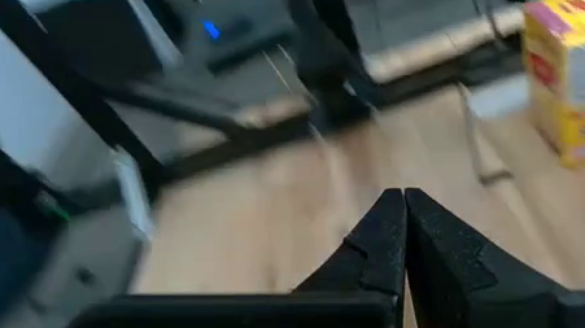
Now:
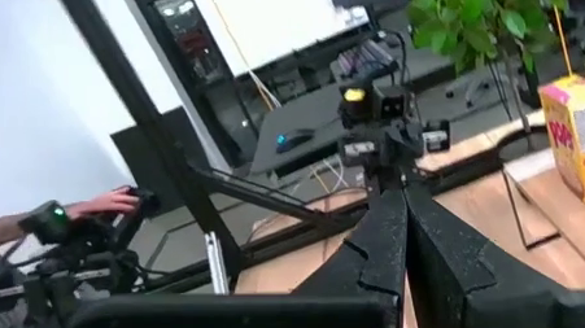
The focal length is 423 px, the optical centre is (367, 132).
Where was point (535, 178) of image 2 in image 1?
[501, 117]
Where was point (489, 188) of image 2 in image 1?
[445, 106]
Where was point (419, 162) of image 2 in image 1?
[368, 67]
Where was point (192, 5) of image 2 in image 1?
out of view
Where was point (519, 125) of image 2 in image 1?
[487, 29]
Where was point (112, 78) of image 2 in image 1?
out of view
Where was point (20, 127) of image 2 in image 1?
out of view
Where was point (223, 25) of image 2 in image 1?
out of view
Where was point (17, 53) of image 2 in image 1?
out of view
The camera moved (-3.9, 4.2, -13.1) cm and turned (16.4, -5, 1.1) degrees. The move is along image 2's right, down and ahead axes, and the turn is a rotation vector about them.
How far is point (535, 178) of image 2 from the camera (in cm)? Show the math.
In image 1: (501, 117)
Lens distortion: small
Without the rotation = (501, 117) rotated by (-16.4, 5, -1.1) degrees = (549, 239)
Disparity in y = 239 - 178 = 61 px
Pixels from centre = 239 - 132 = 107 px
Depth = (focal length * move down - pixels from centre * move ahead) / disparity = (423 * 4.2 - 107 * (-13.1)) / 61 = (1776.6 - (-1401.7)) / 61 = 3178.3 / 61 = 52.1 cm
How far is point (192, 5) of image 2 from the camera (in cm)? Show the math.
In image 1: out of view, so can't triangulate
Estimated depth ≈ 353.9 cm
